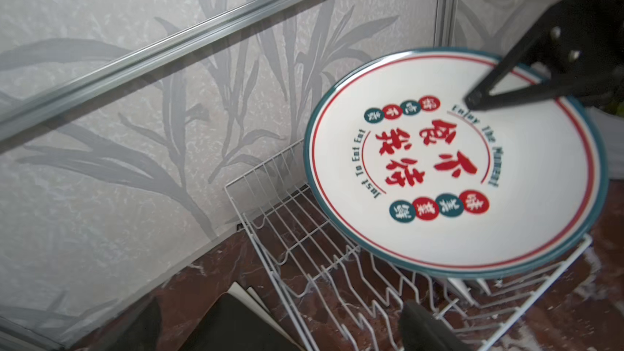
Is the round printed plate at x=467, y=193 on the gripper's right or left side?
right

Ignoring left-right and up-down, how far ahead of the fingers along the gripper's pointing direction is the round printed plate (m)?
0.095

